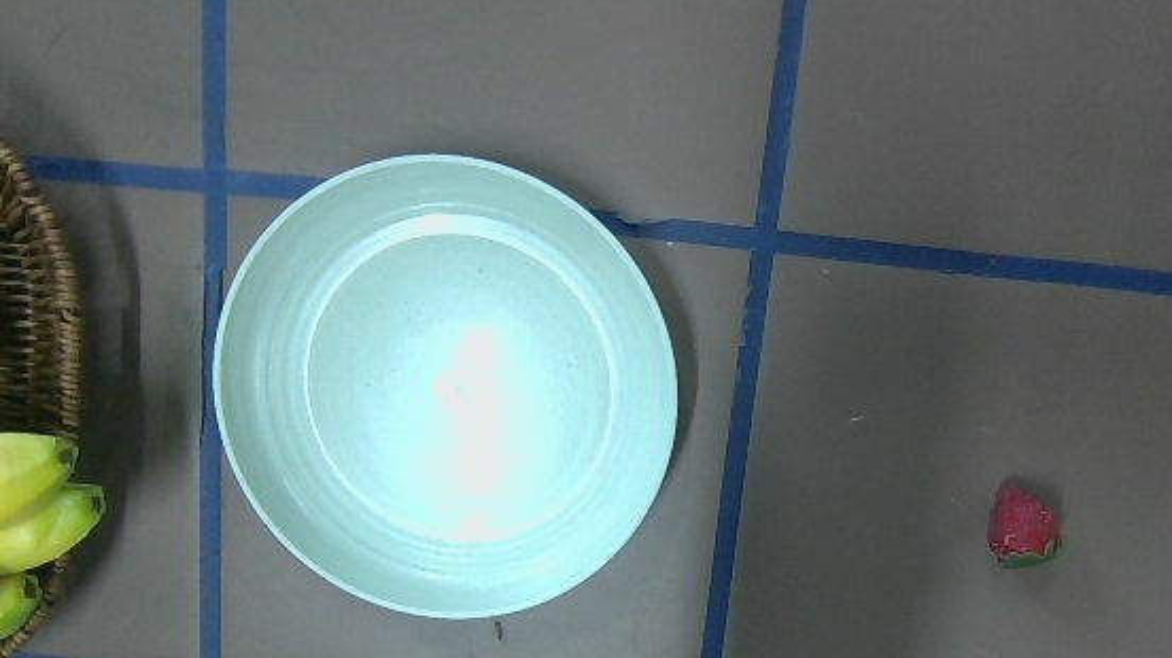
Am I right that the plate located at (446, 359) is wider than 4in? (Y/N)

Y.

